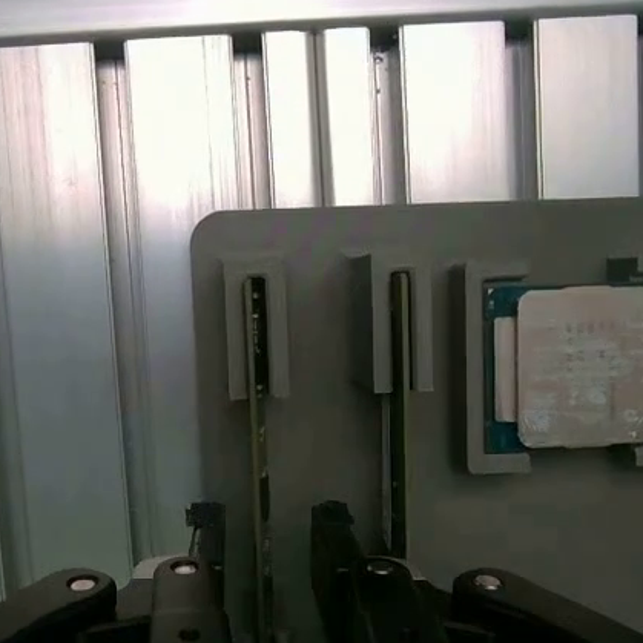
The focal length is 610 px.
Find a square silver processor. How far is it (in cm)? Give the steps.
Position in the image: (586, 338)
Endpoints: (586, 287), (586, 445)
Size in the image = 445 - 287 = 158 px
Actual size ≈ 4.3 cm
Distance from the camera = focal length * actual size / size in the image = 610 * 4.3 / 158 = 16.6 cm
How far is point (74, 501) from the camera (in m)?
0.183
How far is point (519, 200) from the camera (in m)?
0.172
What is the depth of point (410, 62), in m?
0.177
